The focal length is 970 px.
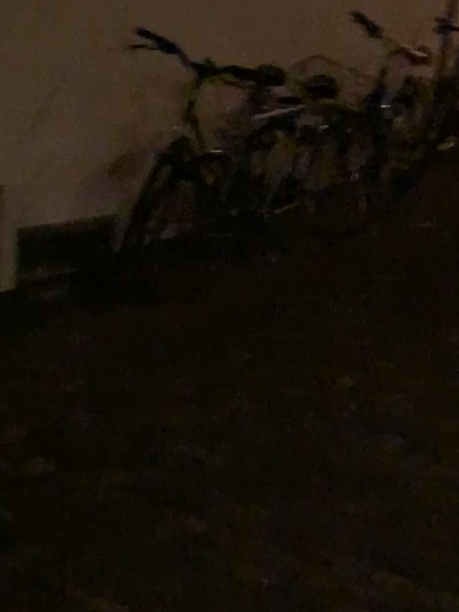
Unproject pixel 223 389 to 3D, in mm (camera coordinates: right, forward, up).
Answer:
(-20, 3476, -299)

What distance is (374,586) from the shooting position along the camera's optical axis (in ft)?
7.76

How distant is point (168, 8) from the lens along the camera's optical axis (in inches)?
176

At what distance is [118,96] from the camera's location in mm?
4362

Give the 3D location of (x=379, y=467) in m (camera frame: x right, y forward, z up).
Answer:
(0.46, 2.96, -0.49)

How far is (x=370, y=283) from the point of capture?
4750mm

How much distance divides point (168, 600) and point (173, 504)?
451 millimetres

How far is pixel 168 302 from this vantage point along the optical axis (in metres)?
4.34

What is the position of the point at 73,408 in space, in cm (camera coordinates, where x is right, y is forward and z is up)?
(-53, 326, -34)

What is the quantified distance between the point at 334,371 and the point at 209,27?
1924 mm

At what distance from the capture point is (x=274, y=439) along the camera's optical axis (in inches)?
122

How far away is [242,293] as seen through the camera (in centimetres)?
453

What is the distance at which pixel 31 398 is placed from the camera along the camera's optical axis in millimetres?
3304

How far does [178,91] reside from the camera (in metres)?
4.67
